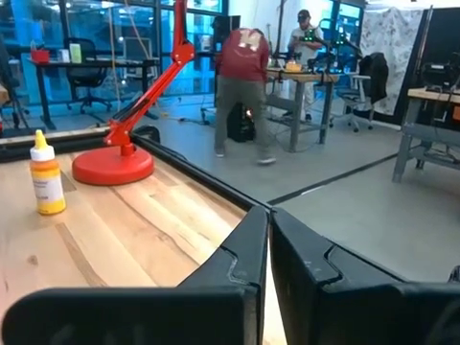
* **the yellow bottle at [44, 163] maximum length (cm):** 12.0
